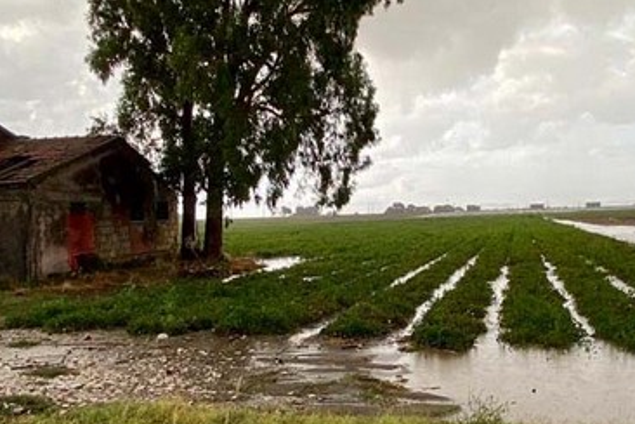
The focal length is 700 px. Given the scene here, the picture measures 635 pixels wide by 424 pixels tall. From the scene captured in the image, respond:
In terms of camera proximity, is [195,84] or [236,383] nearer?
[236,383]

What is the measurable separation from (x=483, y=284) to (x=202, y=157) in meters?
11.1

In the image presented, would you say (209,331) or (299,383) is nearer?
(299,383)

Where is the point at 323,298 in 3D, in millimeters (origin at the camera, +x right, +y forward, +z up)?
(124, 18563, -2217)

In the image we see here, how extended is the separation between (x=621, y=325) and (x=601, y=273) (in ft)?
34.0

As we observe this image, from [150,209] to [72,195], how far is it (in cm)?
575

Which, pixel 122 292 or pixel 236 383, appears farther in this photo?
pixel 122 292

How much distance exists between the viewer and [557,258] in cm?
3096

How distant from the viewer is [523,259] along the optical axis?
30745mm

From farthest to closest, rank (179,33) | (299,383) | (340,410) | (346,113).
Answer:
(346,113) → (179,33) → (299,383) → (340,410)

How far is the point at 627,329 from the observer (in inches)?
541

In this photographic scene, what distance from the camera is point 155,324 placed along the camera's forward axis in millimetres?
14738

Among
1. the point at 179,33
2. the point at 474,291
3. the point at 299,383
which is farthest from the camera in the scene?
the point at 179,33

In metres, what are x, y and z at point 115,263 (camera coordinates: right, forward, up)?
(-7.64, 26.07, -1.87)

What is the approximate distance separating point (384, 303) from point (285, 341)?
4.17 meters

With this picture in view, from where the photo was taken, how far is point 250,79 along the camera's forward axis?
25.6m

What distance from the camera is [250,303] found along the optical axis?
17.1 meters

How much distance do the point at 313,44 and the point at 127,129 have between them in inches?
314

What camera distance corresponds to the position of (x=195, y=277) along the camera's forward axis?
2498cm

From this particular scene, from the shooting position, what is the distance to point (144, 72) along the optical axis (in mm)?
25573

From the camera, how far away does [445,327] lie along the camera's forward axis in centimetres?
1357

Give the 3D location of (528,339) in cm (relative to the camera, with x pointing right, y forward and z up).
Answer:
(383, 1312, -230)

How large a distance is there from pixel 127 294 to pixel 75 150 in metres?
7.73
